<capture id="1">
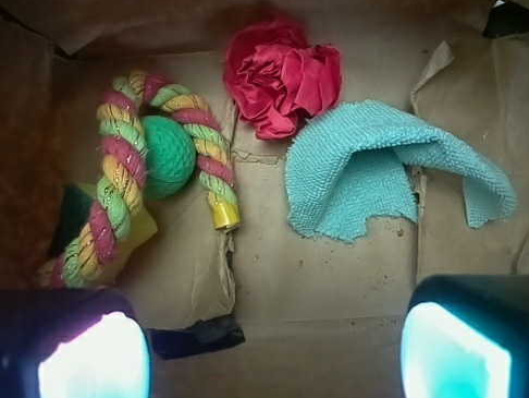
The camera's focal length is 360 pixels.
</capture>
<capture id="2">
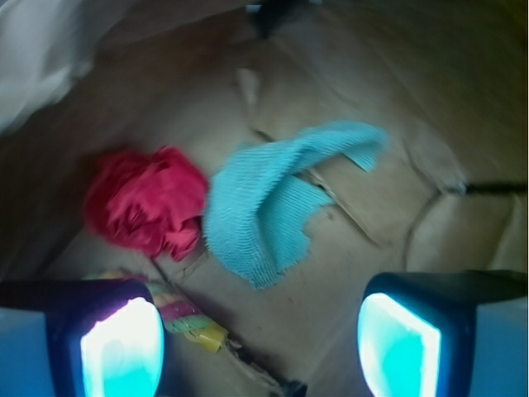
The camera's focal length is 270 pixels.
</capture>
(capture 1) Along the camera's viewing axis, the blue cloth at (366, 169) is 200 millimetres out.
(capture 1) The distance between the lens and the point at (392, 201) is 201 millimetres.
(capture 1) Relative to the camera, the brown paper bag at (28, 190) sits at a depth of 166 millimetres.
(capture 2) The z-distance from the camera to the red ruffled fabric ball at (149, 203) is 120 millimetres.
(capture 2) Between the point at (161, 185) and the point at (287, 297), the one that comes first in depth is the point at (161, 185).
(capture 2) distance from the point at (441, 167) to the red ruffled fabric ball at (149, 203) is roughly 173 millimetres
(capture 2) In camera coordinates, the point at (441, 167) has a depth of 166 millimetres.
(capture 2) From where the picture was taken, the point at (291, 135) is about 169 millimetres away.
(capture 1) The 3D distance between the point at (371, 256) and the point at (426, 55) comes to 121 millimetres.
